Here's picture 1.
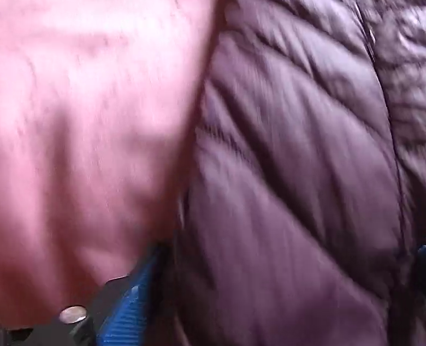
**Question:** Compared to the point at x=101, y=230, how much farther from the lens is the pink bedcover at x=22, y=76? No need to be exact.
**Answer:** 3 centimeters

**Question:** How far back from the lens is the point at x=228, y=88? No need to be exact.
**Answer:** 12 centimeters

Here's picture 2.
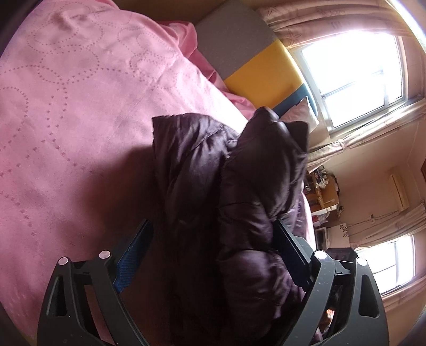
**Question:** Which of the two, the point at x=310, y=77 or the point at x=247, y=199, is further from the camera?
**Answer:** the point at x=310, y=77

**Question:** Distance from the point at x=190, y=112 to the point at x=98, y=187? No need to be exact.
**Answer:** 20 centimeters

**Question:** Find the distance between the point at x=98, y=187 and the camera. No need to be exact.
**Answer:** 12 centimeters

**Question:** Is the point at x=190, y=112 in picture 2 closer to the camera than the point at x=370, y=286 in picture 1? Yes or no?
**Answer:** no

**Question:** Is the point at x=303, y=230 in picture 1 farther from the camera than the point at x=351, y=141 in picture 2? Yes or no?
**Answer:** no

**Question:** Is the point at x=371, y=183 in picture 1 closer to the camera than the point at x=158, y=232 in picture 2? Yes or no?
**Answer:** yes

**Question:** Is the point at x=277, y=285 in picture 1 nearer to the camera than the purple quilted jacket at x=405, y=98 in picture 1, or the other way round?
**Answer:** the point at x=277, y=285 in picture 1

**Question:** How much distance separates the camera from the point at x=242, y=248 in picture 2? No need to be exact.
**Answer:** 10 centimeters

